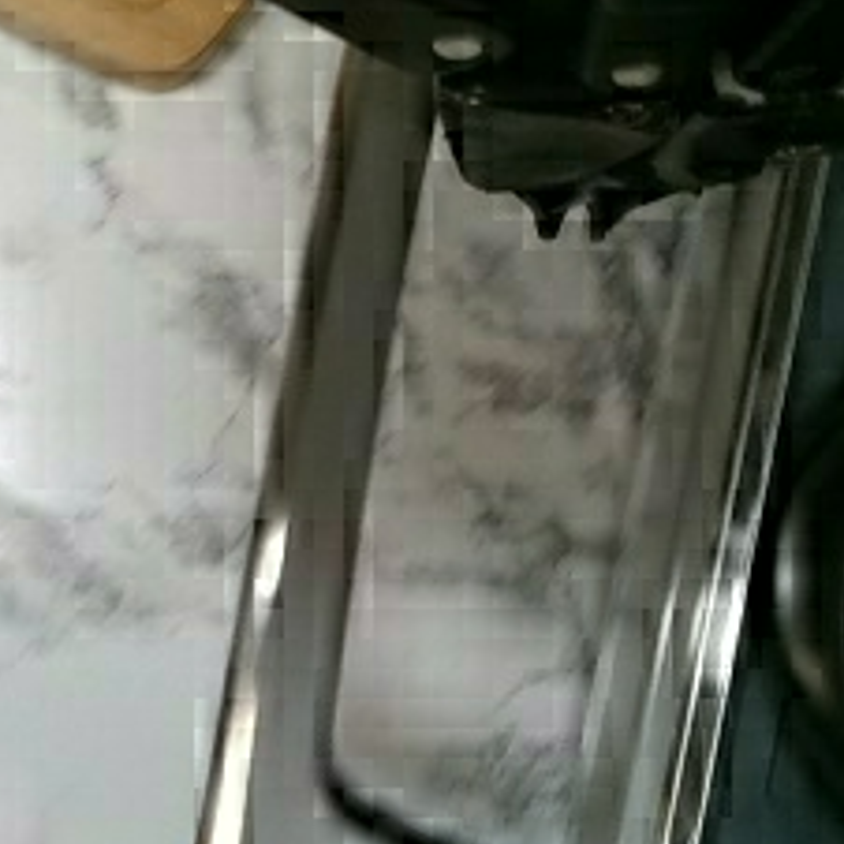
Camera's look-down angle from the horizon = 74°
